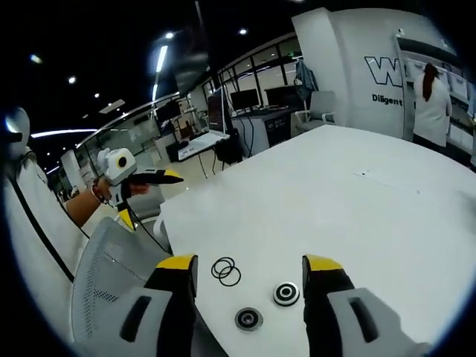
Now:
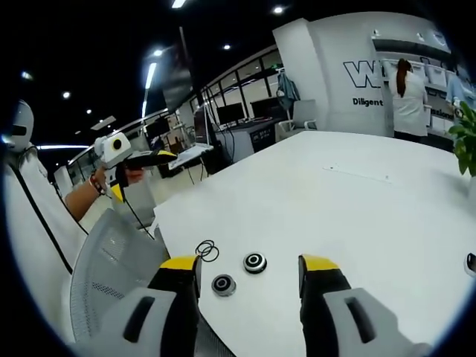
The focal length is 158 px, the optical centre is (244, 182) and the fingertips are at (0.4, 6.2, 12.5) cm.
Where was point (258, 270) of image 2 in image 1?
[290, 303]
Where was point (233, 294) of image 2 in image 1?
[259, 329]
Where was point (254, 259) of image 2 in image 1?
[287, 291]
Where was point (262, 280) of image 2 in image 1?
[293, 314]
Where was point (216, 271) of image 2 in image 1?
[239, 302]
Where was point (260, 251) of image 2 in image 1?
[293, 281]
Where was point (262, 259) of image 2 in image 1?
[296, 291]
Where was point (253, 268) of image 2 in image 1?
[284, 301]
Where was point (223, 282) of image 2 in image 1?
[249, 318]
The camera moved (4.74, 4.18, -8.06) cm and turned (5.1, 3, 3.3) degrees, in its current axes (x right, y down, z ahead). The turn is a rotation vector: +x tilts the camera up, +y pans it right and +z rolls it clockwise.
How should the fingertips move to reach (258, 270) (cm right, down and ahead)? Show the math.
Match in image 1: (290, 303)
Lens distortion: too large to triangulate
Estimated depth: about 25.2 cm
Right of the camera: about 2.5 cm
Down from the camera: about 15.8 cm
From the fingertips = (right, down, depth) - fingertips = (2.5, 15.8, 25.2) - (0.4, 6.2, 12.5) = (2.1, 9.6, 12.7) cm
Would closing now pinch that exact spot? no
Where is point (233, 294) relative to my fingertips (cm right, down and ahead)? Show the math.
Match in image 1: (259, 329)
Lens distortion: too large to triangulate
Estimated depth: about 22.5 cm
Right of the camera: about -2.1 cm
Down from the camera: about 19.4 cm
From the fingertips = (right, down, depth) - fingertips = (-2.1, 19.4, 22.5) - (0.4, 6.2, 12.5) = (-2.5, 13.2, 10.0) cm
Would closing now pinch that exact spot? no
